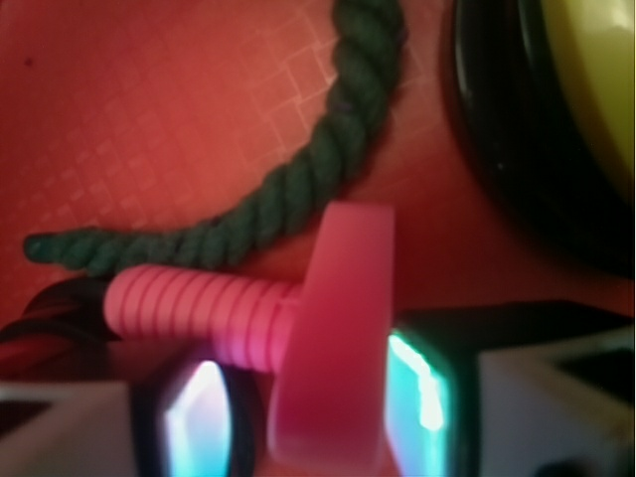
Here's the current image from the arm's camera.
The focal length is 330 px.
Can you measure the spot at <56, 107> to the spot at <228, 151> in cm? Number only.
5.6
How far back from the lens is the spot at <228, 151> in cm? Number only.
7.9
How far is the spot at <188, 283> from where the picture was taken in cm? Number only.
7.2
